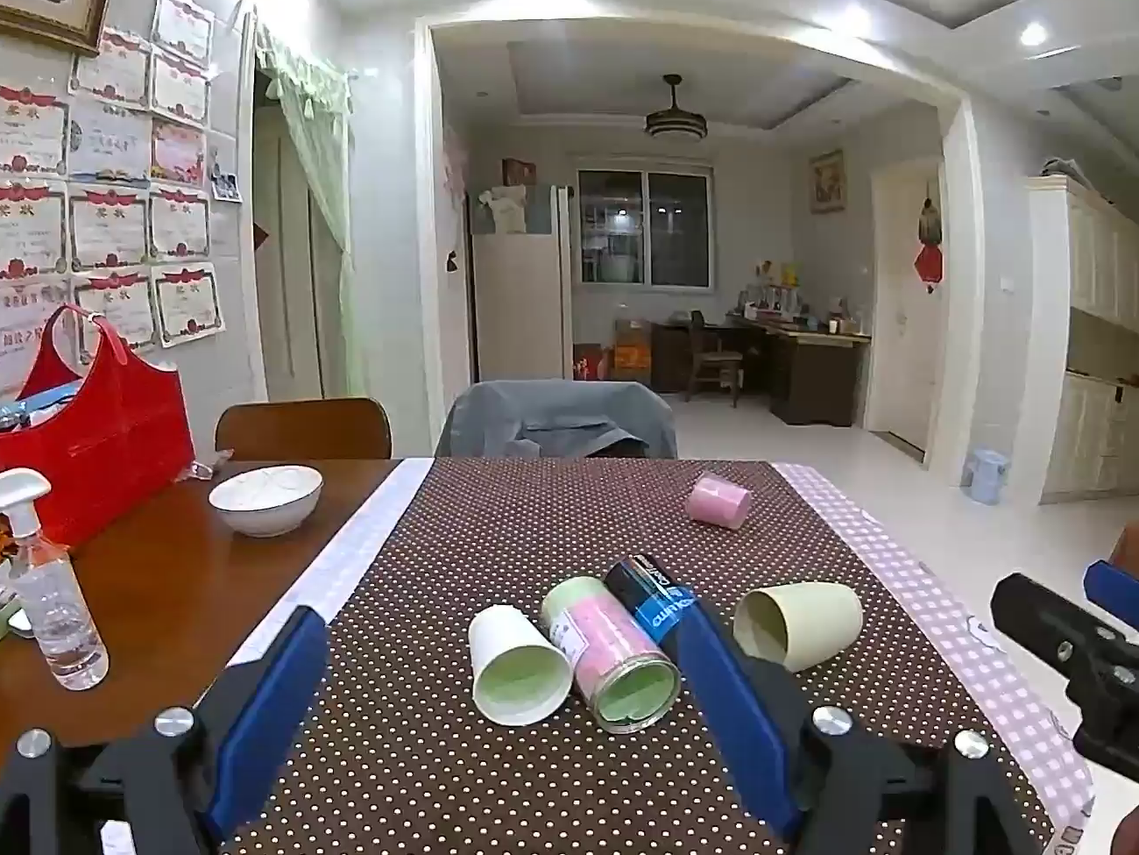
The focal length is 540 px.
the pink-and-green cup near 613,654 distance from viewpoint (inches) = 14
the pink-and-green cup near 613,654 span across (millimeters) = 59
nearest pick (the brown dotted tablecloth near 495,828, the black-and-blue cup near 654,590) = brown dotted tablecloth
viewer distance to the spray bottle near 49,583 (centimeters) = 35
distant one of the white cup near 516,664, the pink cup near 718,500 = pink cup
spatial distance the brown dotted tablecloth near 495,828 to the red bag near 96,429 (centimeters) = 82
